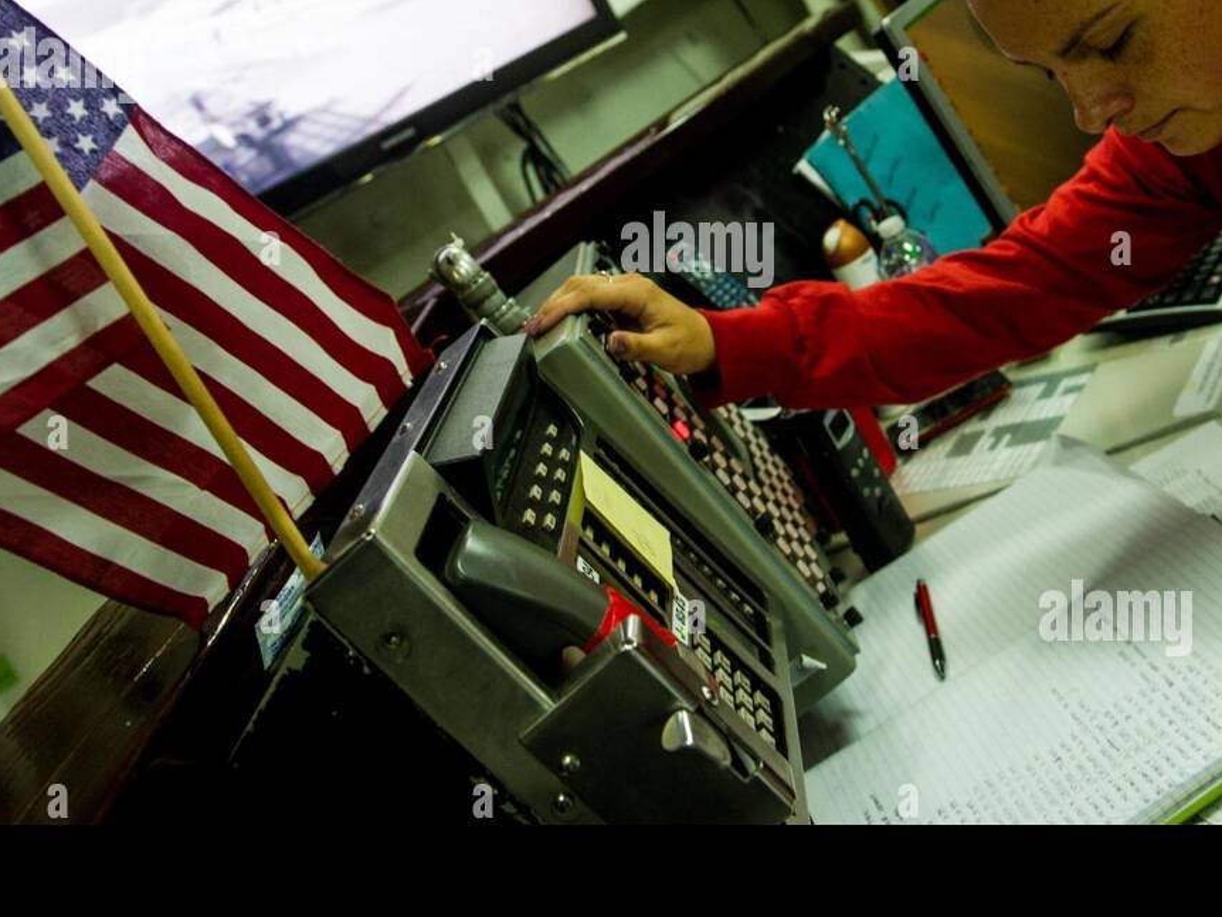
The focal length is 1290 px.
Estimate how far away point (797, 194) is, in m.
1.321
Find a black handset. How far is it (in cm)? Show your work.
Position in the image: (849, 484)
Edge pixels: (803, 413), (898, 556)
Size in pixels = √((898 − 803)² + (556 − 413)²) = 172 px
Real size ≈ 12.7 cm
Distance = focal length × real size / size in pixels = 1290 × 12.7 / 172 = 95.2 cm
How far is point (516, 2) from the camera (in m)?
1.460
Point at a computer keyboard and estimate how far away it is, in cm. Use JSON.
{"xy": [1192, 292], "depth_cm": 113.0}
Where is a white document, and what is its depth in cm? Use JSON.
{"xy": [1055, 662], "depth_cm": 77.5}
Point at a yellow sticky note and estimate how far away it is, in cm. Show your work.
Position in the image: (625, 519)
Edge pixels: (580, 454), (674, 587)
Size in pixels = √((674 − 580)² + (587 − 454)²) = 163 px
Real size ≈ 8.9 cm
Distance = focal length × real size / size in pixels = 1290 × 8.9 / 163 = 70.4 cm
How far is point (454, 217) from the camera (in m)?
1.574
